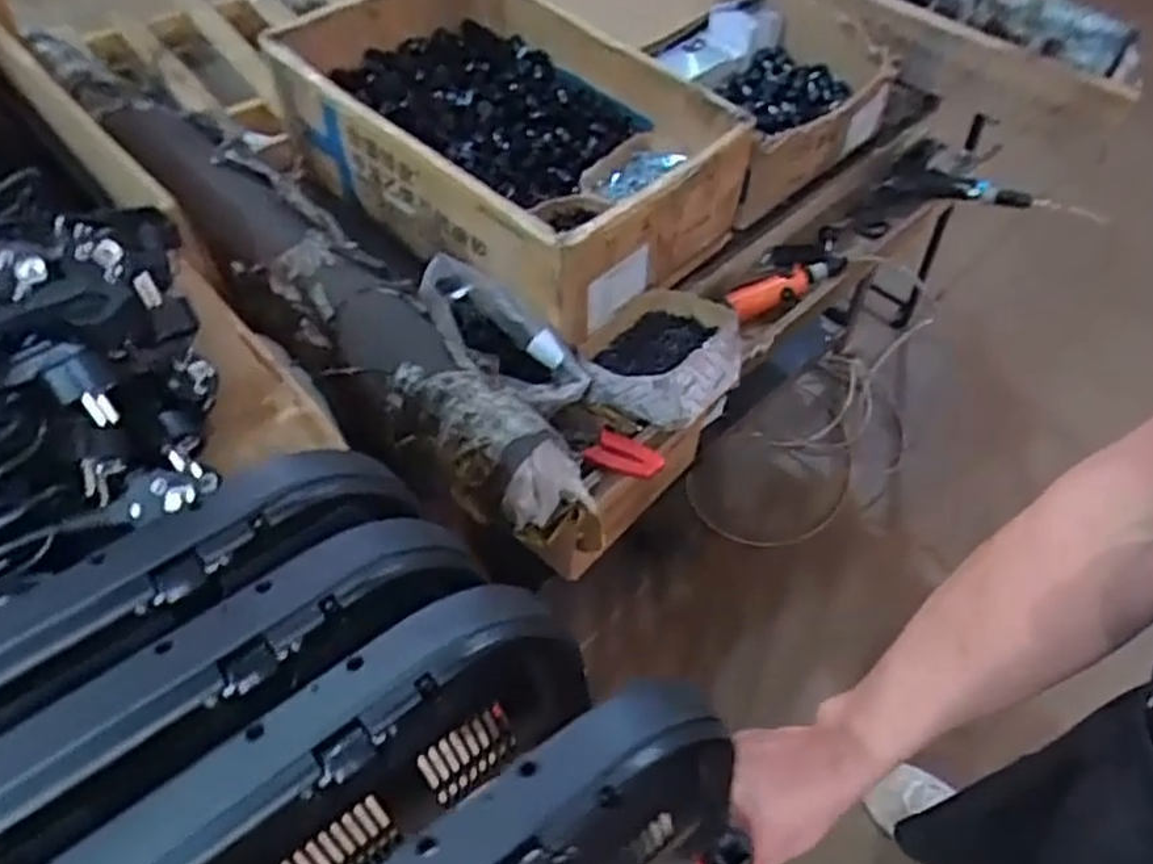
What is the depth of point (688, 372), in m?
0.93
